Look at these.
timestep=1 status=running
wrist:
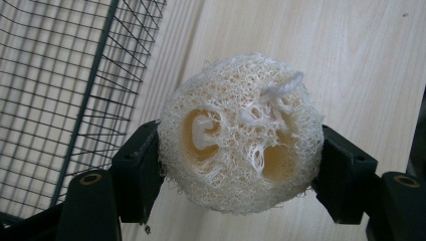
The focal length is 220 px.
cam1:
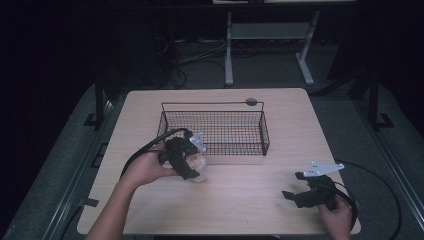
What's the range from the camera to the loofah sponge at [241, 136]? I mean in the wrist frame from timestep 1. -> 8cm.
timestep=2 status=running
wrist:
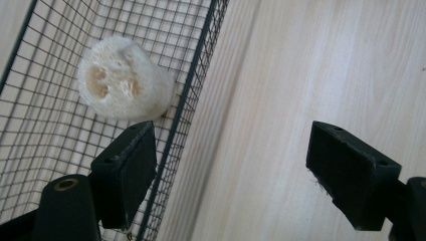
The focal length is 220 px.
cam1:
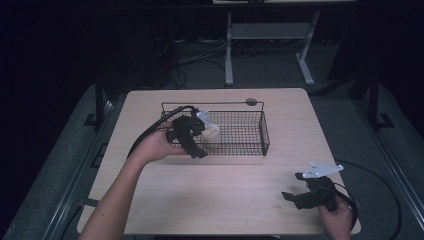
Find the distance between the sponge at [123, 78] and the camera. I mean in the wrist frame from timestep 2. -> 16cm.
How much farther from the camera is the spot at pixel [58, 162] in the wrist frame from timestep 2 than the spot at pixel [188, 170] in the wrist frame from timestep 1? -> 16cm.
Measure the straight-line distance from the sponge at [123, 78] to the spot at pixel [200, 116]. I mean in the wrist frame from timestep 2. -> 10cm.
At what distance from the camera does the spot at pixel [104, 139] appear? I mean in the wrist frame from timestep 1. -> 21cm.
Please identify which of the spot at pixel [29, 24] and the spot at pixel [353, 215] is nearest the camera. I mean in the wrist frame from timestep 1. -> The spot at pixel [353, 215].
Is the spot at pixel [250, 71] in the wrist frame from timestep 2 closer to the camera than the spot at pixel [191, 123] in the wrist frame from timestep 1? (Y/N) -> N.
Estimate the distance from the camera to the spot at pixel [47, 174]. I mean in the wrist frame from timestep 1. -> 21cm.
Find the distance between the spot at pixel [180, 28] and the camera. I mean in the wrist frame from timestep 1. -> 21cm.
